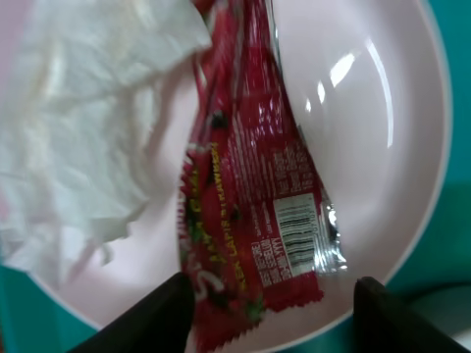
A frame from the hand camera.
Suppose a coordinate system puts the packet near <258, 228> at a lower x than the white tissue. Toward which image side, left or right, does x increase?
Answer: Left.
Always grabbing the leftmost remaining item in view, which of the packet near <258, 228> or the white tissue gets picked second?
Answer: The packet.
